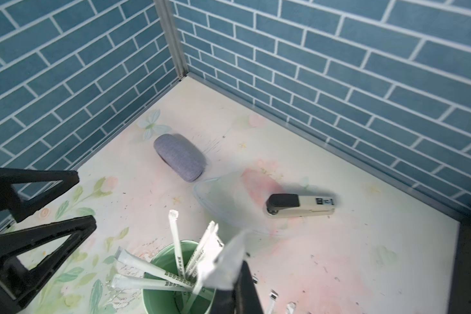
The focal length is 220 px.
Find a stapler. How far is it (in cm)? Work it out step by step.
Pixel: (283, 204)
Endpoints: (266, 205), (334, 205)
Apparent span = 334 - 266 = 68 px
Real span: about 15.0 cm
Depth = focal length * real span / apparent span = 220 * 15.0 / 68 = 48.5 cm
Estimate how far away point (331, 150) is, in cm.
59.6
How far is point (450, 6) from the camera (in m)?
0.302
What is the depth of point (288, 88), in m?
0.597
